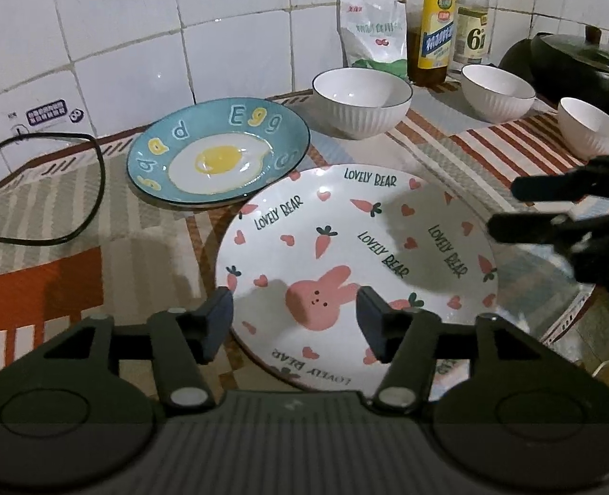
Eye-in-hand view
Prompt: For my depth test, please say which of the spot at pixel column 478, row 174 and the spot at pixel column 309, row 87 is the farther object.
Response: the spot at pixel column 309, row 87

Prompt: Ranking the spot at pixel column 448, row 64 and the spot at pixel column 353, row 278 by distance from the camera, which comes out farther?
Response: the spot at pixel column 448, row 64

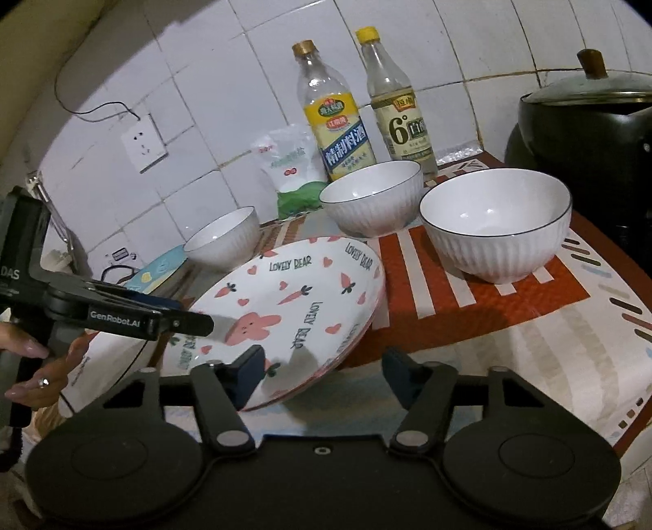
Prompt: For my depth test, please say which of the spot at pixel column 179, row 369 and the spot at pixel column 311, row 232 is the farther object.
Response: the spot at pixel column 311, row 232

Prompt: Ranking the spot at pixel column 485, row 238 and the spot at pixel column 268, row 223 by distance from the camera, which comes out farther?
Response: the spot at pixel column 268, row 223

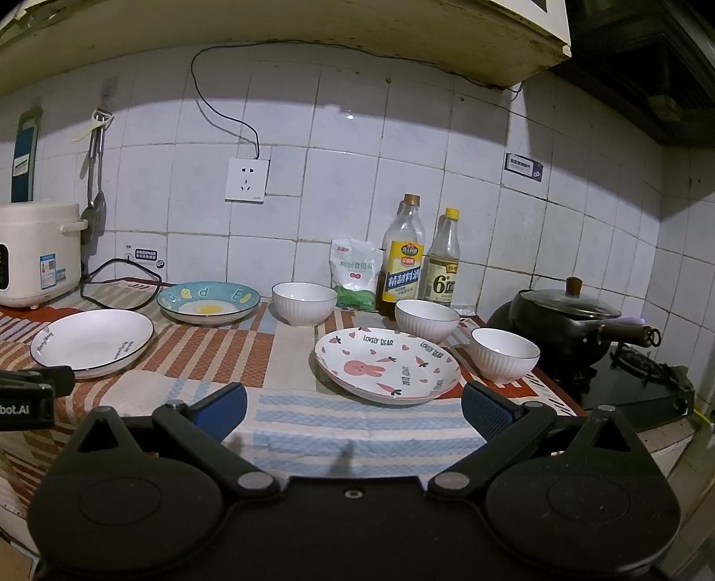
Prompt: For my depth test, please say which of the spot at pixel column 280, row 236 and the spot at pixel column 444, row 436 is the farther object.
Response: the spot at pixel column 280, row 236

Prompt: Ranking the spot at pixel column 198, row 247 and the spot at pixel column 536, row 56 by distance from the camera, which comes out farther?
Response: the spot at pixel column 198, row 247

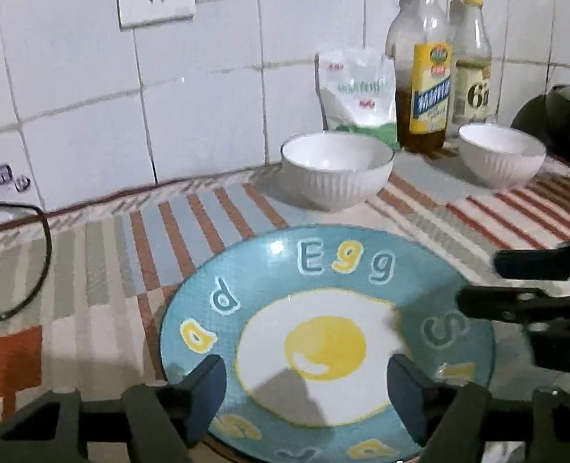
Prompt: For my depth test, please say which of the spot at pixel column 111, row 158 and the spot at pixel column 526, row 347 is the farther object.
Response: the spot at pixel column 111, row 158

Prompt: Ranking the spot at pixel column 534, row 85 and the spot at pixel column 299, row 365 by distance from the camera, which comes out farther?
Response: the spot at pixel column 534, row 85

